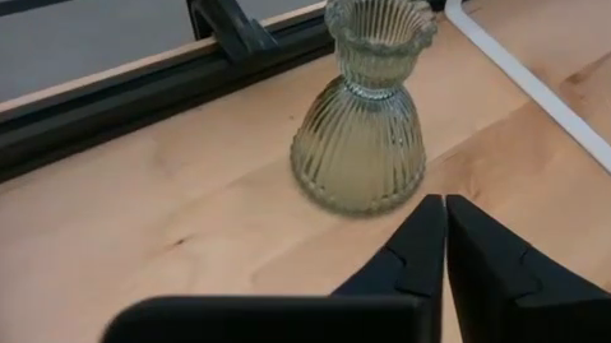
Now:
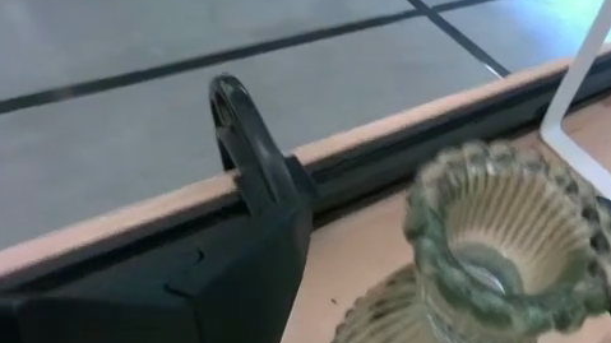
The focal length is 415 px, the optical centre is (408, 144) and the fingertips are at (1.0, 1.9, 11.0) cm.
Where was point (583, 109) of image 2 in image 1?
out of view
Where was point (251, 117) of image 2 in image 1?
out of view
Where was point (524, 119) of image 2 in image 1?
[432, 0]
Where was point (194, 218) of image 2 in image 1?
[188, 60]
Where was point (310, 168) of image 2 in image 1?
[269, 29]
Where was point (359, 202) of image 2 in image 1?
[305, 55]
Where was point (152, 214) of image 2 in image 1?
[153, 61]
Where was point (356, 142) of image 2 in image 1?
[303, 14]
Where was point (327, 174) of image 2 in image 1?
[282, 33]
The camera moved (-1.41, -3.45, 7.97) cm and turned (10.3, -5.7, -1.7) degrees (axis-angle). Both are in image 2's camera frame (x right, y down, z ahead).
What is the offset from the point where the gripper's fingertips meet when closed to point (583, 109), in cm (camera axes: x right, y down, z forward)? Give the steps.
Match in image 1: out of view, so can't triangulate
Depth by eye ≈ 25.8 cm
Right of the camera = (x - centre x) × depth / focal length = (583 - 408) × 25.8 / 415 = 10.9 cm
Down from the camera = (y - centre y) × depth / focal length = (109 - 144) × 25.8 / 415 = -2.2 cm
Offset = (right, down, depth) - fingertips = (10.9, -2.2, 25.8) - (1.0, 1.9, 11.0) = (9.9, -4.1, 14.8) cm
Would the fingertips close on that exact spot? no
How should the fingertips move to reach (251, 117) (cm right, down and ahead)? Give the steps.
Match in image 1: out of view, so can't triangulate
Depth by eye ≈ 17.1 cm
Right of the camera = (x - centre x) × depth / focal length = (251 - 408) × 17.1 / 415 = -6.5 cm
Down from the camera = (y - centre y) × depth / focal length = (117 - 144) × 17.1 / 415 = -1.1 cm
Offset = (right, down, depth) - fingertips = (-6.5, -1.1, 17.1) - (1.0, 1.9, 11.0) = (-7.5, -3.0, 6.1) cm
Would the fingertips close on that exact spot? no
